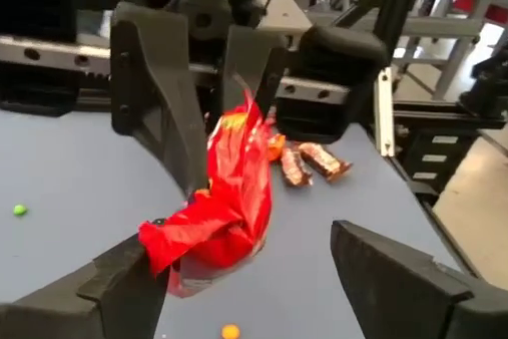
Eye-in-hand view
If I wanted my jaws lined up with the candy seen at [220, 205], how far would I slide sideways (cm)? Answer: 1.1 to the left
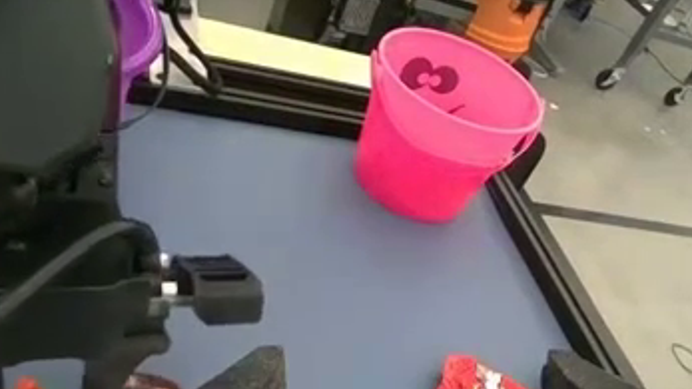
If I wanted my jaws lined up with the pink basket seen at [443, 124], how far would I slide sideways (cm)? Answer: 5.2 to the right
